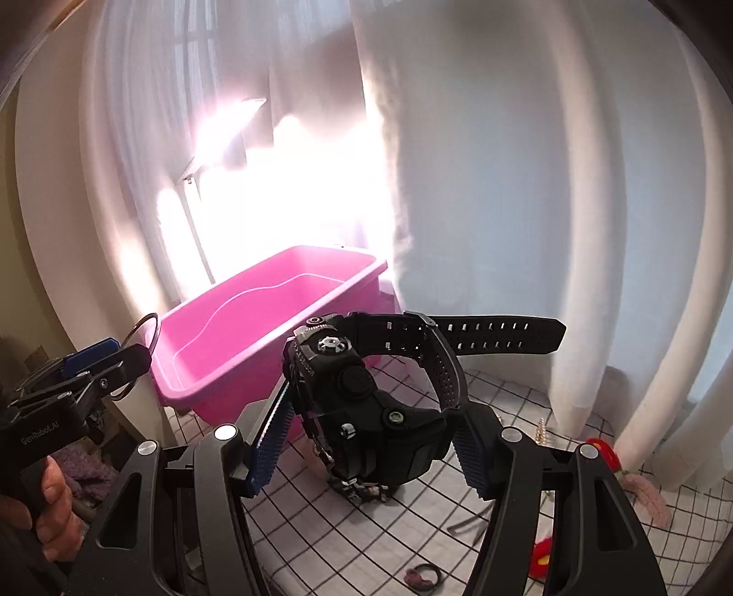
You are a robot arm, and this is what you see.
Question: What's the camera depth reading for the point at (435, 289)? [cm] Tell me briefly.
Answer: It's roughly 34.7 centimeters from the lens.

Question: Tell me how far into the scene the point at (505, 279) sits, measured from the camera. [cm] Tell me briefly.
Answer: 34.9 centimeters from the camera.

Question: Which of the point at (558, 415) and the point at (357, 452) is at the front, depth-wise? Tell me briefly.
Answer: Should be the point at (357, 452).

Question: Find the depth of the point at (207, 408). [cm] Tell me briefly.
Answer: Maybe 25.8 centimeters.

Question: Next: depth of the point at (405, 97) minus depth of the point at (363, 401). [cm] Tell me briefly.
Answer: The point at (405, 97) is 14.6 centimeters farther back.

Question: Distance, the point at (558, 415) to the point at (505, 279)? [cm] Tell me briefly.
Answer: Straight line: 20.5 centimeters.

